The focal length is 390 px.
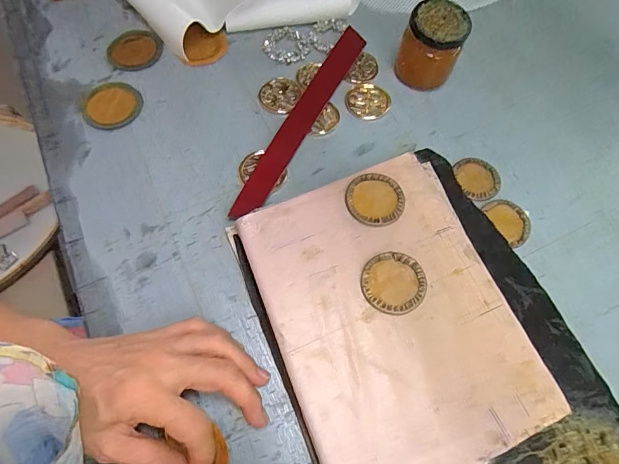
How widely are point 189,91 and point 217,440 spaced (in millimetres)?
334

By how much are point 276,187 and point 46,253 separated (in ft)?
1.370

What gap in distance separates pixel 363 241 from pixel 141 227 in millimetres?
198

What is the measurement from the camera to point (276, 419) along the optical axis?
0.961ft

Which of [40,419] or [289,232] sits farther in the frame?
[289,232]

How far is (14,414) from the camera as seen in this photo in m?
0.229

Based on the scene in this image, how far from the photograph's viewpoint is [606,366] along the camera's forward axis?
0.318 meters

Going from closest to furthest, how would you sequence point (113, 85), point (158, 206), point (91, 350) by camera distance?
point (91, 350) → point (158, 206) → point (113, 85)

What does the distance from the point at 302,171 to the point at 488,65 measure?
0.855 ft

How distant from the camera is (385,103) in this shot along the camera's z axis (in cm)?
41.6

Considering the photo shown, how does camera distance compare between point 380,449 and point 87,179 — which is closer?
point 380,449

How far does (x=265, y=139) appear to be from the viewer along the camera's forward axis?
1.282 feet

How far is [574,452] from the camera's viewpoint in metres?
0.252

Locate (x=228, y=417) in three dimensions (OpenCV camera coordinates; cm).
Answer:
(-6.0, 13.9, 29.3)

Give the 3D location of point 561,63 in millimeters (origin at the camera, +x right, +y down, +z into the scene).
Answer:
(296, -198, 461)

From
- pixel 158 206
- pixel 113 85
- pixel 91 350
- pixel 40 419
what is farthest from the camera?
pixel 113 85

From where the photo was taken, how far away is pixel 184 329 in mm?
294

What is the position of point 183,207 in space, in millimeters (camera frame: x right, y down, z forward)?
(-116, -23, 362)

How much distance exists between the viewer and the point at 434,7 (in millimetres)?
379

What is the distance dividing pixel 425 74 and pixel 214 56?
0.762 feet

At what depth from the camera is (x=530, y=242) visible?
35.8cm

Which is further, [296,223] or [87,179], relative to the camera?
[87,179]

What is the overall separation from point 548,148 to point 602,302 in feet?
0.528
